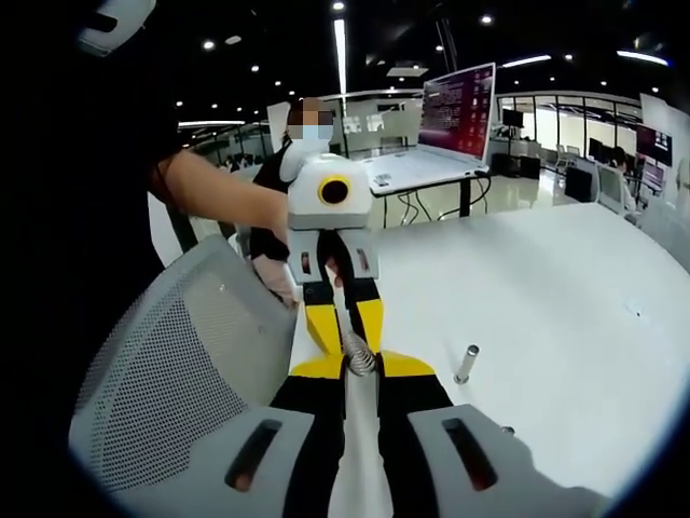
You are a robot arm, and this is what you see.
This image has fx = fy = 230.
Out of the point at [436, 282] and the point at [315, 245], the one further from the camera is the point at [436, 282].
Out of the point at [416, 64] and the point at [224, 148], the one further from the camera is the point at [224, 148].
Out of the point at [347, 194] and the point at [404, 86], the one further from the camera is the point at [404, 86].
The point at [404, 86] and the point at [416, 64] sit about 0.84 m from each other.
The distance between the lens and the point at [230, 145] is 4.67 m.
